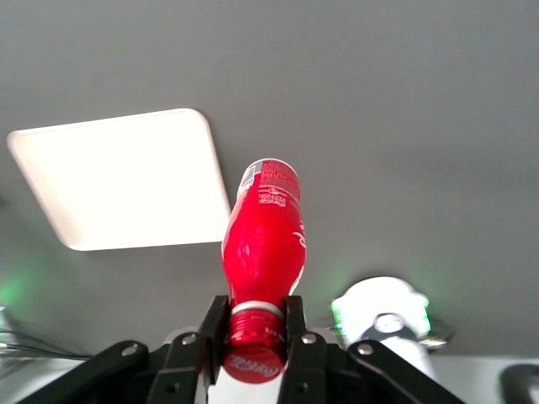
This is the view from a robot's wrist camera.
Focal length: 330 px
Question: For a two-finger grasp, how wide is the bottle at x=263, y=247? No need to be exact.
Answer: 4 cm.

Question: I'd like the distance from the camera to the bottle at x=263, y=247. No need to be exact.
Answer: 16 cm.

